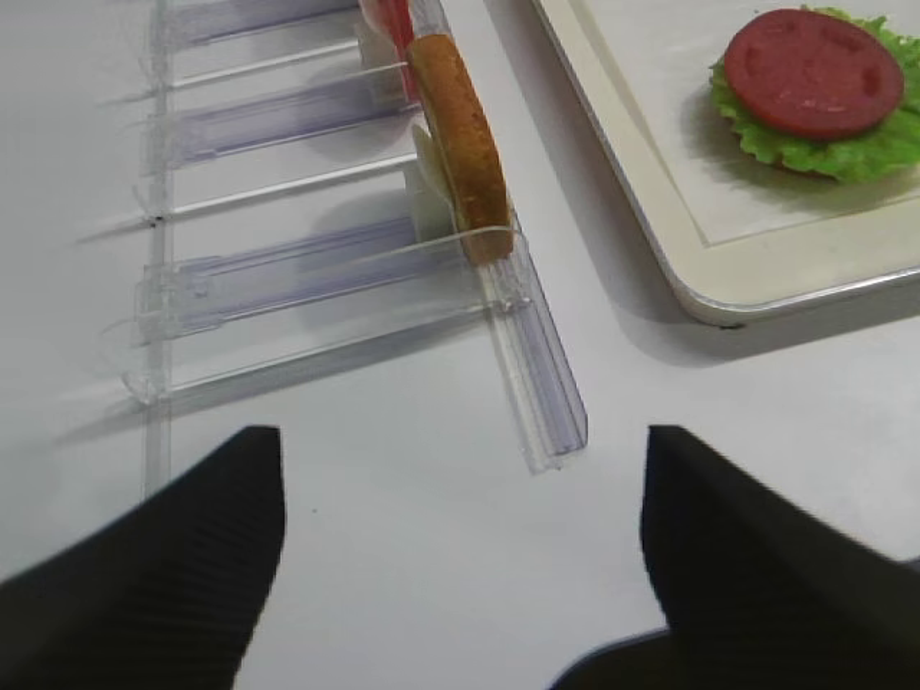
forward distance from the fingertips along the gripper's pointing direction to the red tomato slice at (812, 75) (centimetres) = 26.4
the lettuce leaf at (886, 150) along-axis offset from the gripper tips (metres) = 0.232
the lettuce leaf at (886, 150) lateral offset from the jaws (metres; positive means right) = 0.200
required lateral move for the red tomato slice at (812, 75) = right
